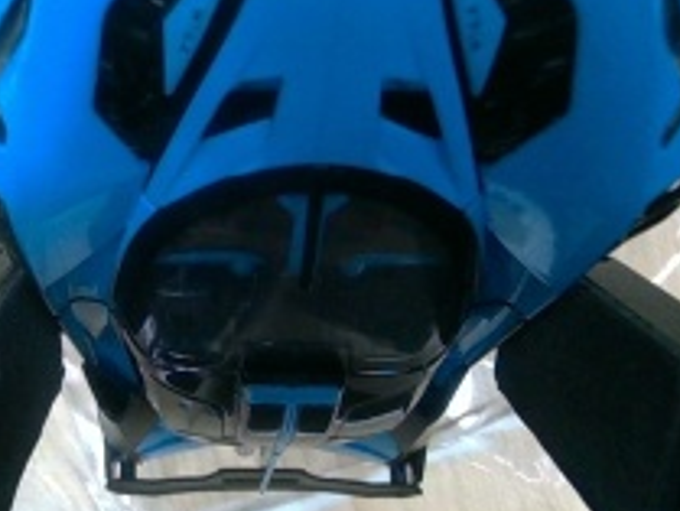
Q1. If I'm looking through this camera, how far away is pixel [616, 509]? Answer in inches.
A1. Somewhere near 3.3 in.

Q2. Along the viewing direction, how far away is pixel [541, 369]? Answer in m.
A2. About 0.098 m from the camera.

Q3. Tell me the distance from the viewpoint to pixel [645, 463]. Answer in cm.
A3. It's roughly 8.0 cm from the lens.

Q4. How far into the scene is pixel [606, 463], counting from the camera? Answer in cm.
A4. About 8.6 cm.

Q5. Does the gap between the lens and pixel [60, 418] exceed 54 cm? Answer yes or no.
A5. no

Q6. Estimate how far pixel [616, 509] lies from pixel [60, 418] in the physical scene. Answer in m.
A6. Somewhere around 0.198 m.

